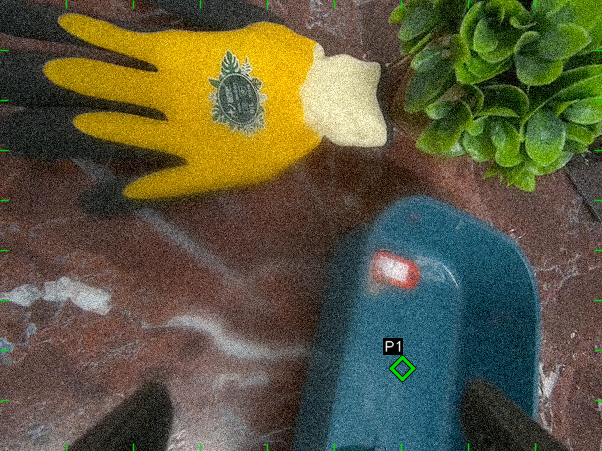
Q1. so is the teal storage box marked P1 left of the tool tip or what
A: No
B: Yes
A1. A

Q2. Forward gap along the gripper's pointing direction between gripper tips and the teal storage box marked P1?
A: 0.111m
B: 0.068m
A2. A

